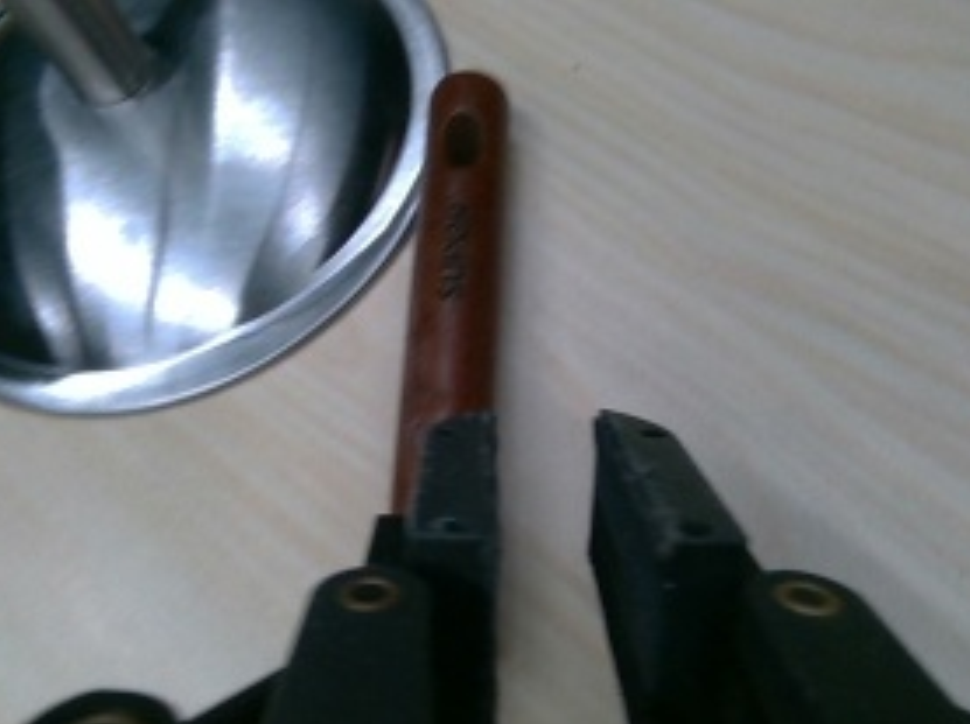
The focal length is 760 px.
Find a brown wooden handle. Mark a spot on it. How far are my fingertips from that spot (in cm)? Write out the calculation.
Where the fingertips would meet: pixel (528, 460), depth ~ 11.2 cm
Brown wooden handle: pixel (456, 267), depth ~ 15.3 cm
Ahead = object depth - fingertip depth = 15.3 - 11.2 = 4.1 cm
Right of the fingertips ~ -1.1 cm
Down from the fingertips ~ -3.6 cm
Total distance = sqrt(ahead**2 + right**2 + down**2) = sqrt(4.1**2 + (-1.1)**2 + (-3.6)**2) = 5.6 cm
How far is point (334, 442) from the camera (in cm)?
15.8
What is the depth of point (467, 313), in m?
0.150
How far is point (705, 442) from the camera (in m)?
0.147
